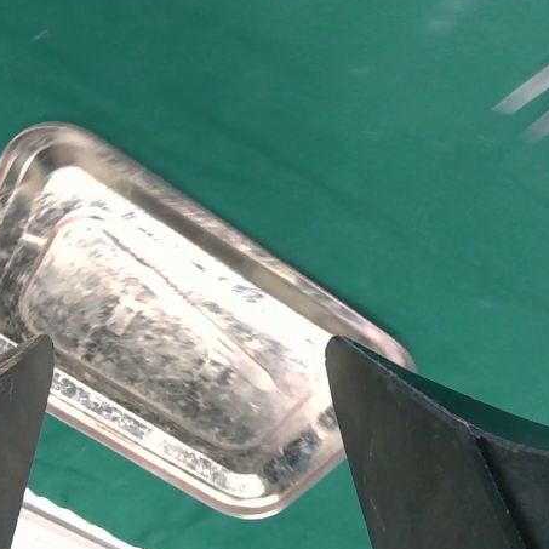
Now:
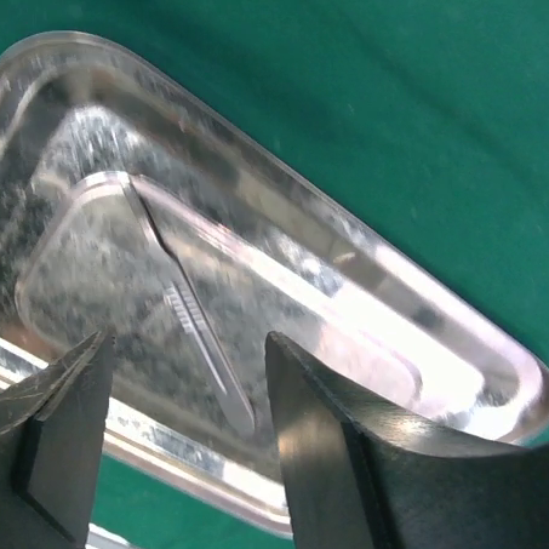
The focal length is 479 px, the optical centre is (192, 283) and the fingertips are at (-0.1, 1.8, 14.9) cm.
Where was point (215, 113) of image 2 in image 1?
[144, 167]
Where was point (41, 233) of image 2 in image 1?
[37, 255]
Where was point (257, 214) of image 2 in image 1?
[180, 236]
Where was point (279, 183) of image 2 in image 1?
[192, 213]
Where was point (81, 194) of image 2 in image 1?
[63, 225]
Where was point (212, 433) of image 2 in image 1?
[167, 418]
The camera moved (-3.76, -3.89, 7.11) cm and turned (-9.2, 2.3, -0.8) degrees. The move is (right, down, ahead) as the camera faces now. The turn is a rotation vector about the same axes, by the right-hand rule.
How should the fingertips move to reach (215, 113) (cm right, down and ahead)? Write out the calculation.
Match in image 1: (144, 167)
Lens distortion: small
Without the rotation = (144, 167) rotated by (9.2, -2.3, 0.8) degrees = (124, 80)
Shift in x = 124 − 215 = -91 px
Pixels from centre = 124 − 192 = -68 px
Depth = (focal length × move right − pixels from centre × move ahead) / shift = (479 × (-3.76) − (-68) × 7.11) / (-91) = (-1801.04 − (-483.48)) / (-91) = -1317.56 / (-91) = 14.5 cm
Right of the camera = (x − centre x) × depth / focal length = (215 − 192) × 14.5 / 479 = 0.7 cm
Down from the camera = (y − centre y) × depth / focal length = (113 − 283) × 14.5 / 479 = -5.1 cm
Offset = (right, down, depth) − fingertips = (0.7, -5.1, 14.5) − (-0.1, 1.8, 14.9) = (0.8, -6.9, -0.4) cm
Would the fingertips close on that exact spot? no
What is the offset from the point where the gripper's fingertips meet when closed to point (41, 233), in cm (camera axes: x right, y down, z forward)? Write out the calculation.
Match in image 1: (37, 255)
Lens distortion: small
Without the rotation = (37, 255) rotated by (9.2, -2.3, 0.8) degrees = (13, 173)
Shift in y = 173 − 233 = -60 px
Pixels from centre = 173 − 283 = -110 px
Depth = (focal length × move down − pixels from centre × move ahead) / shift = (479 × (-3.89) − (-110) × 7.11) / (-60) = (-1863.31 − (-782.1)) / (-60) = -1081.21 / (-60) = 18.0 cm
Right of the camera = (x − centre x) × depth / focal length = (41 − 192) × 18.0 / 479 = -5.7 cm
Down from the camera = (y − centre y) × depth / focal length = (233 − 283) × 18.0 / 479 = -1.9 cm
Offset = (right, down, depth) − fingertips = (-5.7, -1.9, 18.0) − (-0.1, 1.8, 14.9) = (-5.6, -3.7, 3.1) cm
Would the fingertips close on that exact spot? no
